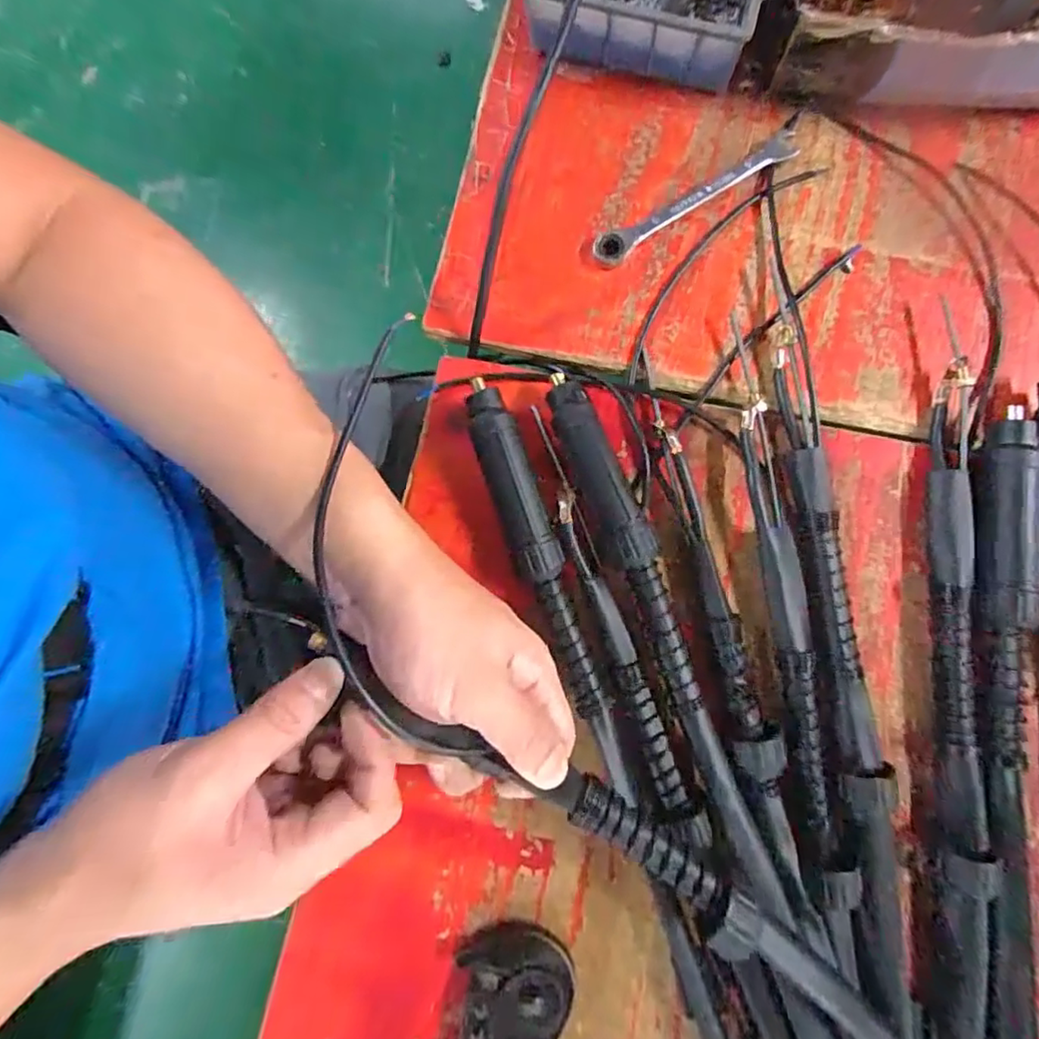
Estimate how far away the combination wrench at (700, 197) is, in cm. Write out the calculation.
Edge pixels: (592, 258), (795, 143)
True size across the line of sight ≈ 14.9 cm
Size in the image = √((795 − 592)² + (258 − 143)²) = 233 px
Focal length ≈ 590 px
Distance = focal length × true size ÷ size in the image = 590 × 14.9 ÷ 233 = 37.7 cm
